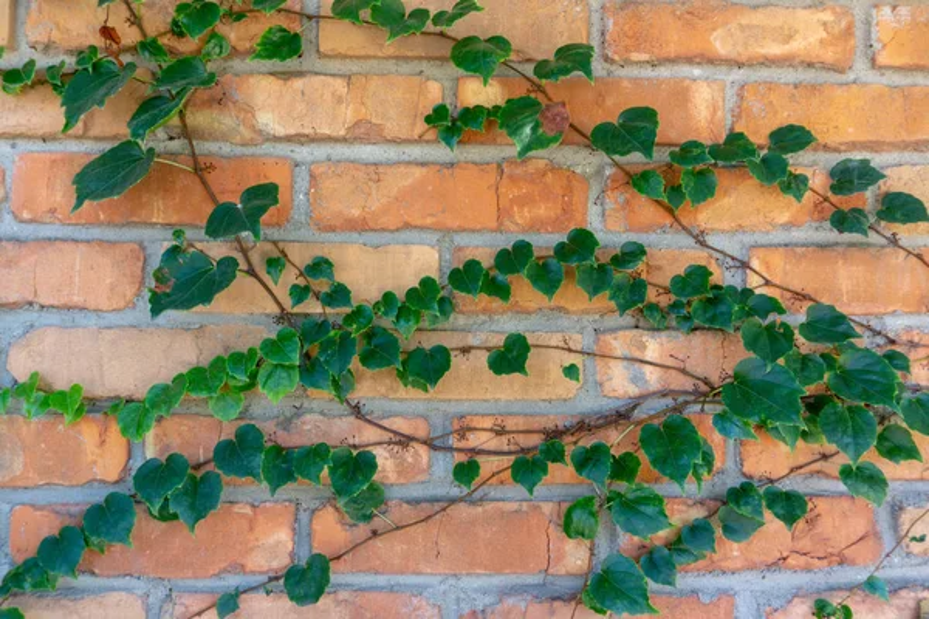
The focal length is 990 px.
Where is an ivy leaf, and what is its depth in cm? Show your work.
Location: (112, 174)
Edges: (71, 208), (154, 149)
Apparent size = √((154 - 71)² + (208 - 149)²) = 102 px
Actual size ≈ 7.4 cm
Distance = focal length × actual size / apparent size = 990 × 7.4 / 102 = 71.8 cm
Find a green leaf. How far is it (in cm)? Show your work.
Location: (189, 279)
Edges: (149, 294), (237, 262)
Apparent size = √((237 - 149)² + (294 - 262)²) = 94 px
Actual size ≈ 6.9 cm
Distance = focal length × actual size / apparent size = 990 × 6.9 / 94 = 72.7 cm
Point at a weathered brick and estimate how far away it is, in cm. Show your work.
Location: (174, 540)
Edges: (10, 537), (291, 543)
Apparent size = √((291 - 10)² + (543 - 537)²) = 281 px
Actual size ≈ 21.9 cm
Distance = focal length × actual size / apparent size = 990 × 21.9 / 281 = 77.2 cm
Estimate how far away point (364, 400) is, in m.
0.779
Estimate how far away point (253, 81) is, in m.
0.764
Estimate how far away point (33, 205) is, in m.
0.759
